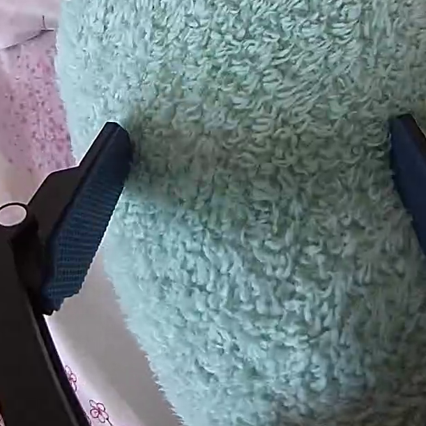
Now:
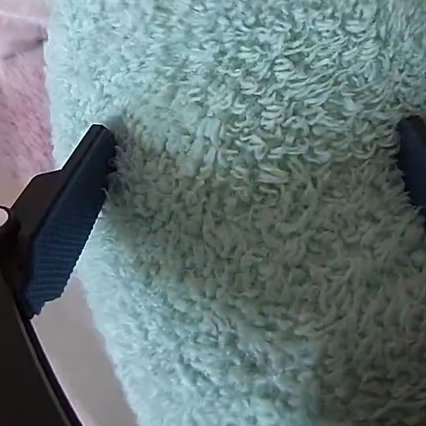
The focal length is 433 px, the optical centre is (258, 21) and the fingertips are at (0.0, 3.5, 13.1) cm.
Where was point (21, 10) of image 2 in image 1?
[26, 2]
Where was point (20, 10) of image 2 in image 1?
[25, 2]
